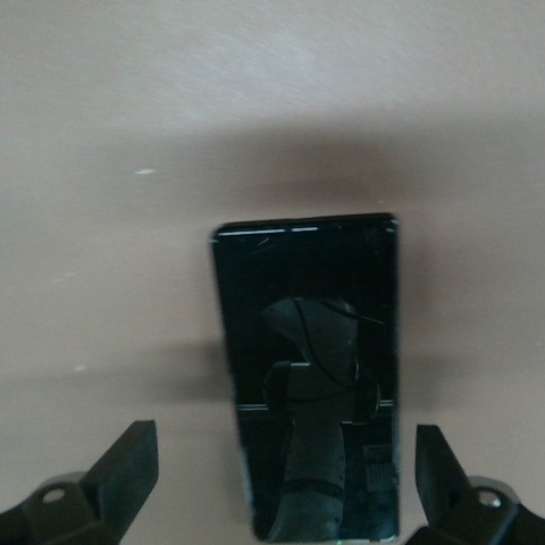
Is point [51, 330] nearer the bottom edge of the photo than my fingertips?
No.

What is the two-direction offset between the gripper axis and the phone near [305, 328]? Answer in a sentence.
It's 0.2 in right and 1.4 in up.

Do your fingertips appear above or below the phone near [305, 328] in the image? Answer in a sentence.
In the image, the fingertips are below the phone near [305, 328].

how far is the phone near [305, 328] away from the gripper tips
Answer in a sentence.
Distance is 1.6 in.

